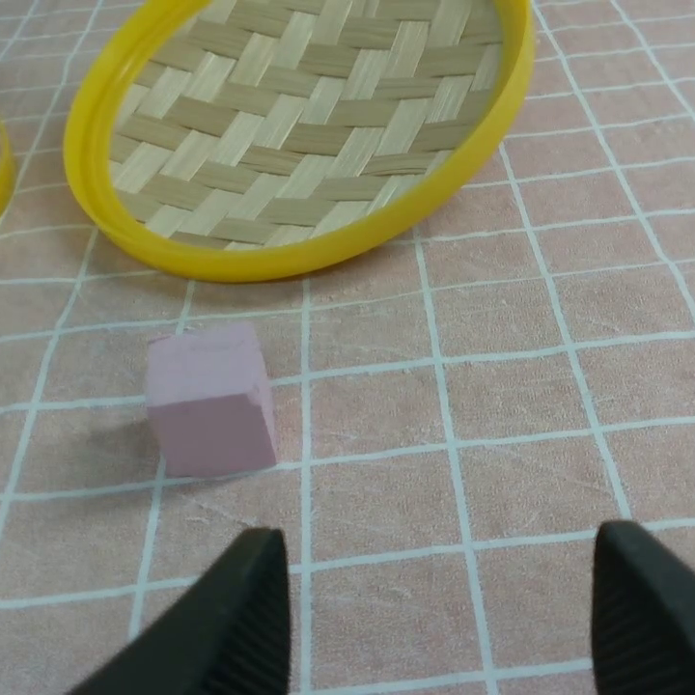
<question>From this photo, how wide is the pink cube?</question>
<answer>3.8 cm</answer>
